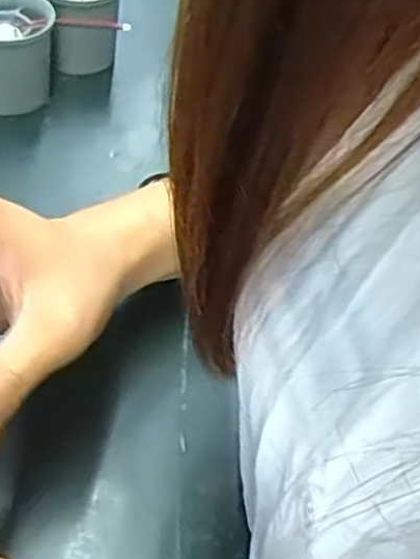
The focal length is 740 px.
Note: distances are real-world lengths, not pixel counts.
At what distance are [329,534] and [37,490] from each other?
0.159 m

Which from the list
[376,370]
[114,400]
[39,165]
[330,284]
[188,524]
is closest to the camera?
[376,370]

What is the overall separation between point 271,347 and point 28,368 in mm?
79

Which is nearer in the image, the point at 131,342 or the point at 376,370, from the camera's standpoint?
the point at 376,370

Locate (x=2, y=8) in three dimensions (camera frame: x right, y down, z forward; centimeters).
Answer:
(-12.0, -15.7, 41.6)

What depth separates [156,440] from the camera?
0.966ft

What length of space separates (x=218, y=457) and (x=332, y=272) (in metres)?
0.141

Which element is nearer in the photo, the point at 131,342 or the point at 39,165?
the point at 131,342

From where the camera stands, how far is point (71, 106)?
445mm

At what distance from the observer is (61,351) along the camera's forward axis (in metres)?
0.230

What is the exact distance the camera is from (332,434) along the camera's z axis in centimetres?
16.1

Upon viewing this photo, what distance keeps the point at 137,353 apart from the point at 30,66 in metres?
0.187

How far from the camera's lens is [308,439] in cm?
17.1

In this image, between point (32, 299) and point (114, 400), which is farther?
point (114, 400)

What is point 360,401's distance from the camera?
153 millimetres

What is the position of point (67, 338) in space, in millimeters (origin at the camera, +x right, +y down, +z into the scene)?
(-46, 19, 232)

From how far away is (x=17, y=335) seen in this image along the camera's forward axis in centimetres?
22.2

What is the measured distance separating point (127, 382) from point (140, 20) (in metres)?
0.344

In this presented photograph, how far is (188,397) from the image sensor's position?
0.308 meters

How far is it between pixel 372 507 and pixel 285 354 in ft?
0.163

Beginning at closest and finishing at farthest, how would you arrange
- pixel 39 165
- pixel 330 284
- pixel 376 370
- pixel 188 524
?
pixel 376 370
pixel 330 284
pixel 188 524
pixel 39 165

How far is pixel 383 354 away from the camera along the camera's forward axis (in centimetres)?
15.0

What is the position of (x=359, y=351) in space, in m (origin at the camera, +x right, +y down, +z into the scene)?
(0.031, 0.015, 0.158)
